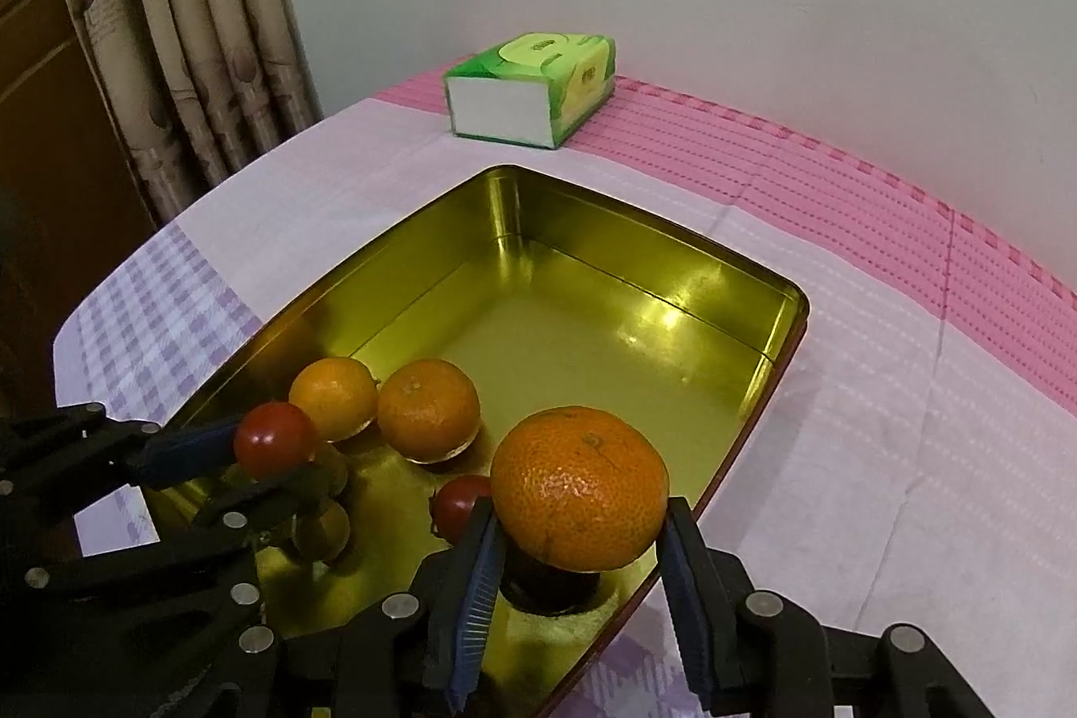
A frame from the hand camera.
Query: Tell me the width of the orange near 580,483 in the real world. Roughly is fine.
Result: 4 cm.
Query: Camera-to-orange near 580,483 range? Roughly is fine.
Result: 10 cm.
Query: Farther one, the red tomato near 276,439 or the cloth near 968,461?
Result: The cloth.
